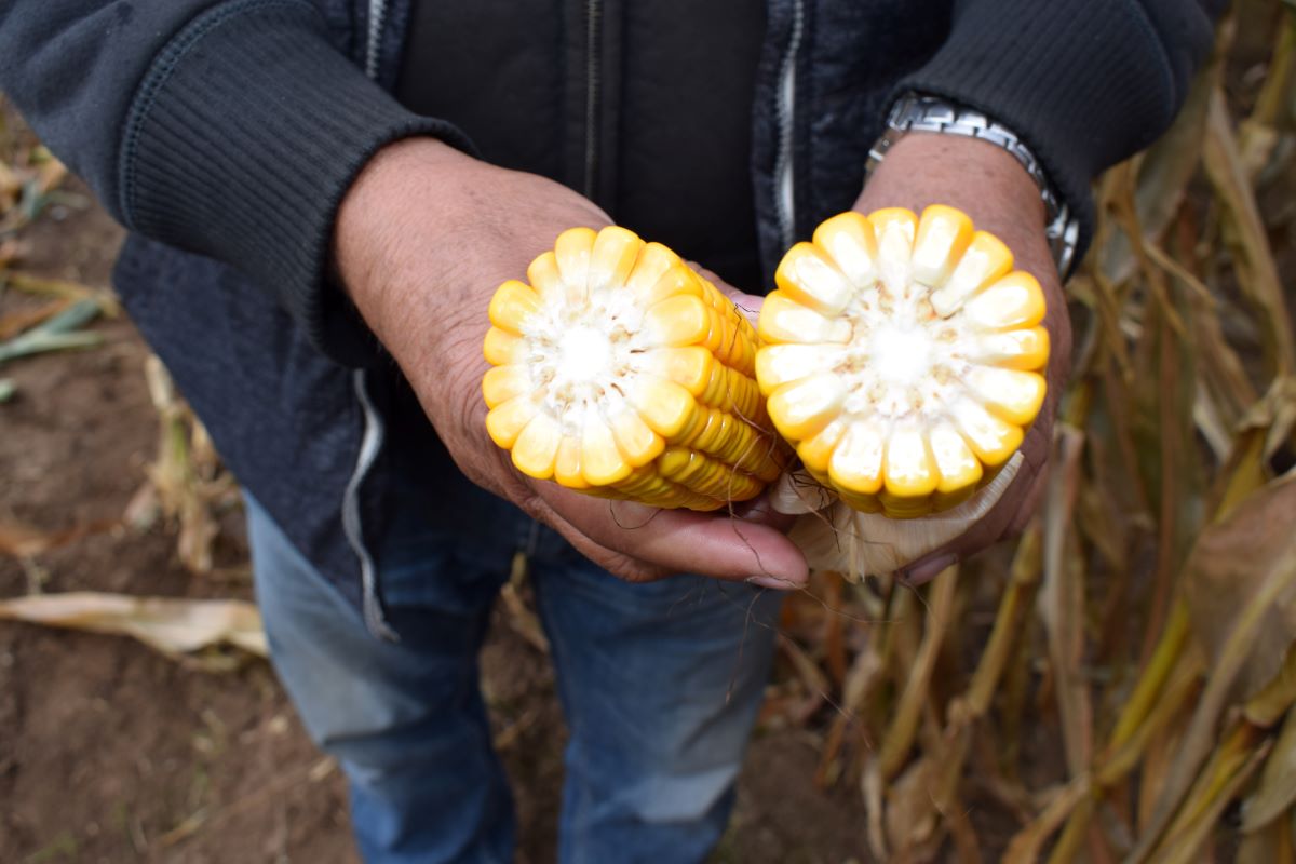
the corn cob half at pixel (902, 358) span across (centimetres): 5.2
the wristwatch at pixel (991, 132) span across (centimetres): 3.4
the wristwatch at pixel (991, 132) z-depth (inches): 14.8
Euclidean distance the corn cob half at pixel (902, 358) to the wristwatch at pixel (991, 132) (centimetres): 10.5
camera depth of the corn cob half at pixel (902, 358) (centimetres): 29.2
